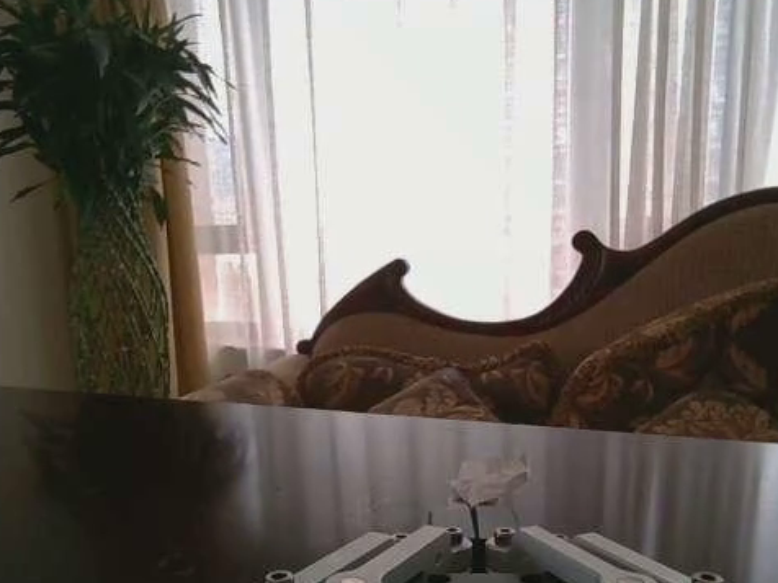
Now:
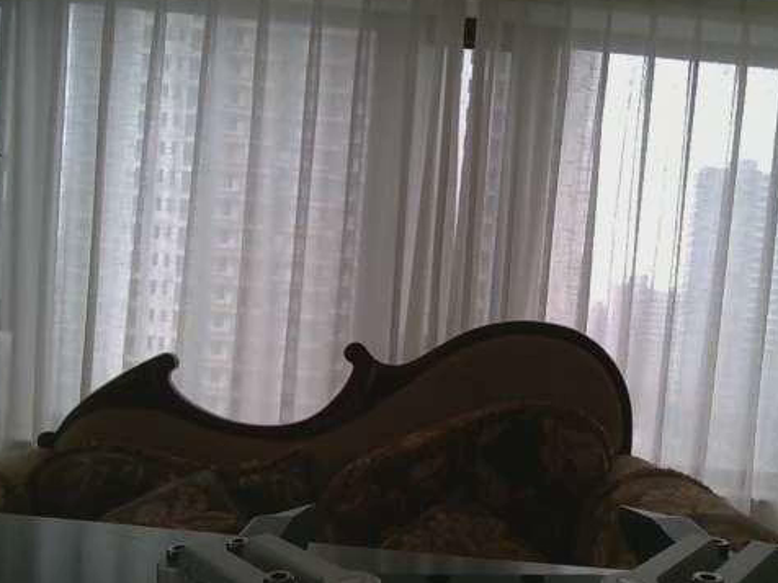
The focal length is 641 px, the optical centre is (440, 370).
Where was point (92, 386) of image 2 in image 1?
[330, 295]
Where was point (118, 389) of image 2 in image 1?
[358, 296]
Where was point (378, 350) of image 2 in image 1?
[603, 237]
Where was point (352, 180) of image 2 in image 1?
[560, 55]
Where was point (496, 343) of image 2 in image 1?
[743, 216]
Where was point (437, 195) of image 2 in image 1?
[657, 55]
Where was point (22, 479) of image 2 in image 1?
[293, 382]
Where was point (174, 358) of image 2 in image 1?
[405, 263]
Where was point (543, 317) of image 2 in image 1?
out of view
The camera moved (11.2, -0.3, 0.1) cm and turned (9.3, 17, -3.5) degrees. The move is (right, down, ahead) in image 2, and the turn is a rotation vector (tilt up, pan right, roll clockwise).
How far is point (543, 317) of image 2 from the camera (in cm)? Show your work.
In image 1: out of view, so can't triangulate
Depth by eye ≈ 240.6 cm
